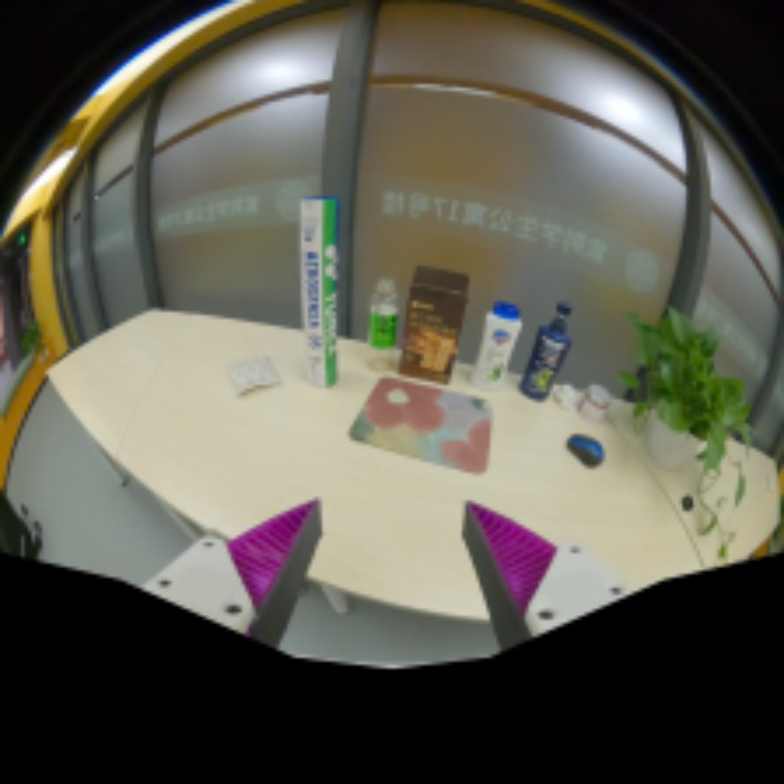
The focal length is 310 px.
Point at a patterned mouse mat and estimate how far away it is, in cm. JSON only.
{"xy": [418, 421], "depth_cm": 58.8}
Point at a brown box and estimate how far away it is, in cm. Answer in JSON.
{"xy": [435, 323], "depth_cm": 60.7}
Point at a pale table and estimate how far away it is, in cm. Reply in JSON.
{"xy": [211, 428], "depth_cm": 52.2}
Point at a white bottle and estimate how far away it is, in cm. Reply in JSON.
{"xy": [502, 341], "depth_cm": 60.7}
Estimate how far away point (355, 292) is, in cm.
84.5
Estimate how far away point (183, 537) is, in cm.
97.8
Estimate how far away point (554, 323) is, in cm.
57.3
